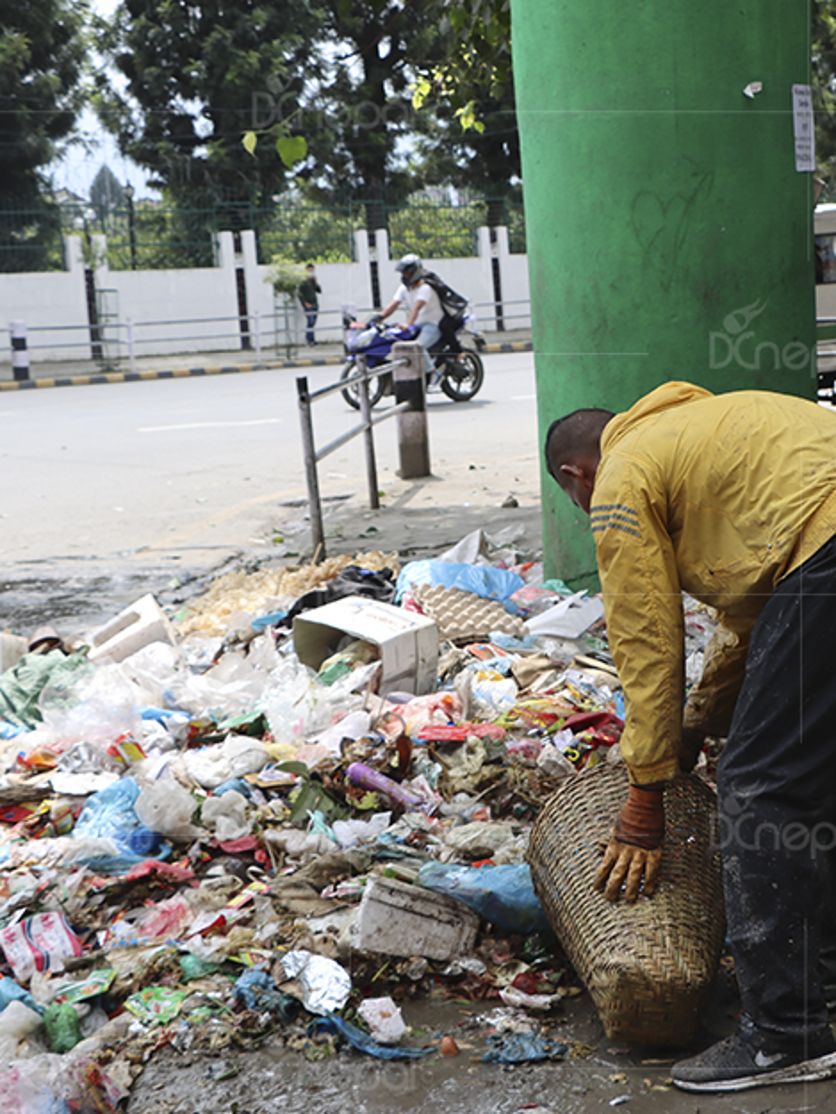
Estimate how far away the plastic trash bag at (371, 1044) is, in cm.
309.4
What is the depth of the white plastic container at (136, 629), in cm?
567.8
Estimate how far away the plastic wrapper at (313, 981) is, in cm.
321.5
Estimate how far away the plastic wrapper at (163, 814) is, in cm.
394.5
